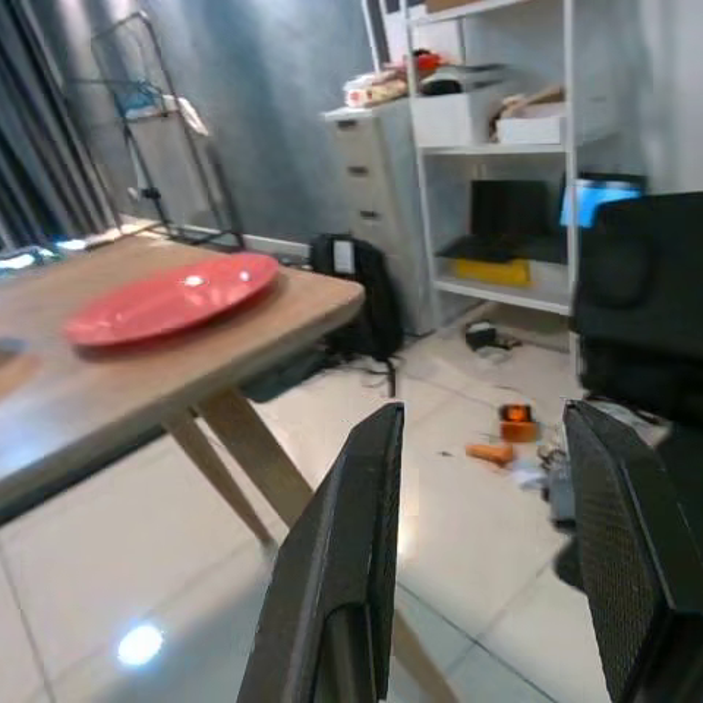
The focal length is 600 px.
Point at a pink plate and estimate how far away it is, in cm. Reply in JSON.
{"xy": [172, 296], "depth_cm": 62.2}
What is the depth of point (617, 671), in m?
0.075
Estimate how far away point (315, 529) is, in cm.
7.5
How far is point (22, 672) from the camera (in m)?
1.069
